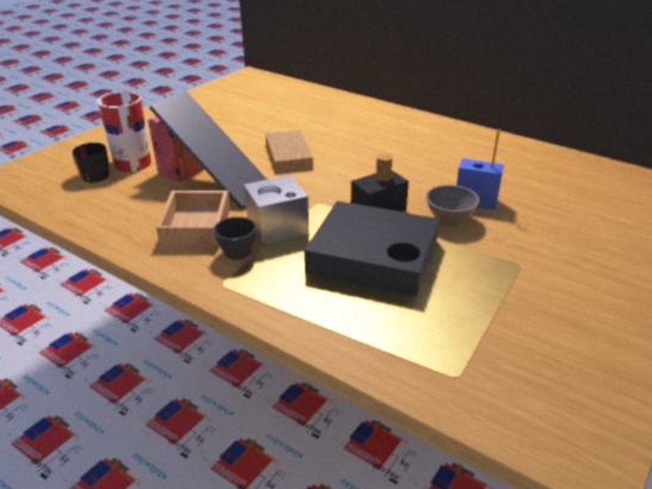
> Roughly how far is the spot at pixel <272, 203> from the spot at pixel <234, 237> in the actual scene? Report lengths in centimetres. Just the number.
8.5
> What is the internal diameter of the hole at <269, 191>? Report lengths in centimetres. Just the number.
3.9
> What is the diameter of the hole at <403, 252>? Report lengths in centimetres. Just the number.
4.9
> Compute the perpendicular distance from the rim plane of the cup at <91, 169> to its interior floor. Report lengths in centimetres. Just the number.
5.3
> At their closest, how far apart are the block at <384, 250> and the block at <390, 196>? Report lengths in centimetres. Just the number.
1.4
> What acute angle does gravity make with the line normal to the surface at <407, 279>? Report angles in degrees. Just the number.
90
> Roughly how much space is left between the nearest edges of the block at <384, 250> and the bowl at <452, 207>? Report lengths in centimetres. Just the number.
2.9
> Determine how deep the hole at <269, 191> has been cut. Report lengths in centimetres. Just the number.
0.9
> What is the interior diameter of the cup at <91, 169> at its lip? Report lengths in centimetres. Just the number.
5.9
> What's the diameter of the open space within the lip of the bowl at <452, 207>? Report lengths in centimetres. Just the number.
8.1
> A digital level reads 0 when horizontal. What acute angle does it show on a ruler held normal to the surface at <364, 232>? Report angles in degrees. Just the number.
90
